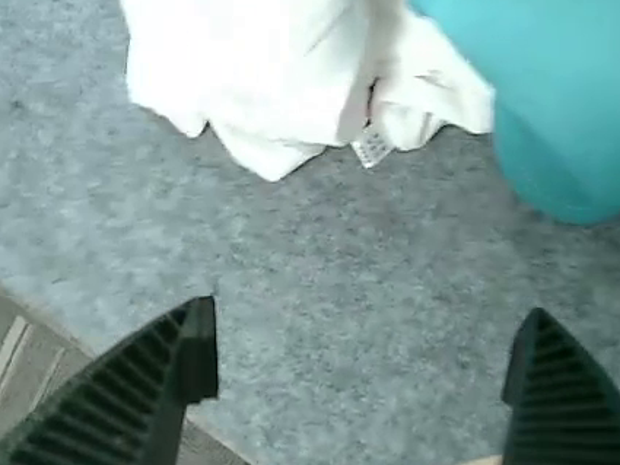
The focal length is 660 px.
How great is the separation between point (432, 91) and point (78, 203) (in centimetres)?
16.3

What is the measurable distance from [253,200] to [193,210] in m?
0.027

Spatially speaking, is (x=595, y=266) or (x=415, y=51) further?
(x=595, y=266)

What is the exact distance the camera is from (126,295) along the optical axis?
0.935ft

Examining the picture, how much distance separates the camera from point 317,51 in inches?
7.24

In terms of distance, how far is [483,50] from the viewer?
152 millimetres

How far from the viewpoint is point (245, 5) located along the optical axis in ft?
0.592

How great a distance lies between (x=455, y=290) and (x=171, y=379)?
164mm

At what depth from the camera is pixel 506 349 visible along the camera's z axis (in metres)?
0.252

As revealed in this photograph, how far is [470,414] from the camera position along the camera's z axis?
0.258 m

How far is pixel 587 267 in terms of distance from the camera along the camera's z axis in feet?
0.797

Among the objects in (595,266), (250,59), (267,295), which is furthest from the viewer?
(267,295)

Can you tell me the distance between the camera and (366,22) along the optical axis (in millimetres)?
192

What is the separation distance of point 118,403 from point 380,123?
153 mm

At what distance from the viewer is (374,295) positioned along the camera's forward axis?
10.27 inches

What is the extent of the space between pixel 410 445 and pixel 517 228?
0.306ft

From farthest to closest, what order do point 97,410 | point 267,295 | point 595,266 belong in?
point 267,295, point 595,266, point 97,410

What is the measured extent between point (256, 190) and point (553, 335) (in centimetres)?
16.5

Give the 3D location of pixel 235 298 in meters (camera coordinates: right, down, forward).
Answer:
(-0.031, 0.027, 0.274)

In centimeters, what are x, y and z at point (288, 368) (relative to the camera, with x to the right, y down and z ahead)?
(-0.9, 5.5, 27.2)

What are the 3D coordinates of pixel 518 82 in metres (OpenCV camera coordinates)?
(0.047, -0.034, 0.153)

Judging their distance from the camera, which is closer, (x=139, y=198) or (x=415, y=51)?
(x=415, y=51)

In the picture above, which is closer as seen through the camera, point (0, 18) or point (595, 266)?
point (595, 266)
